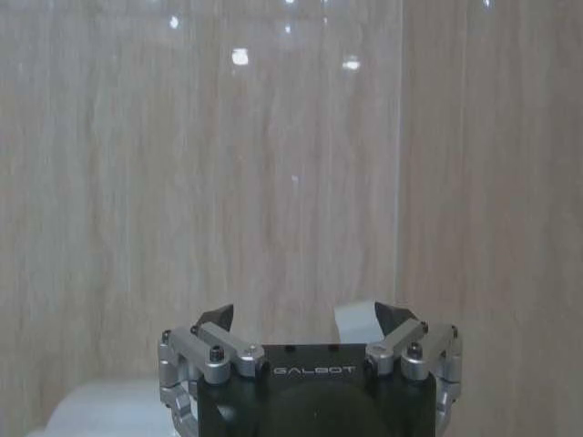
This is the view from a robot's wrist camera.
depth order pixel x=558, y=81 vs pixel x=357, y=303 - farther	Pixel x=357, y=303
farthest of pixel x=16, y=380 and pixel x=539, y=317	Pixel x=16, y=380
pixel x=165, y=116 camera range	666mm
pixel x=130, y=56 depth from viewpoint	661mm
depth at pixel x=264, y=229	681mm
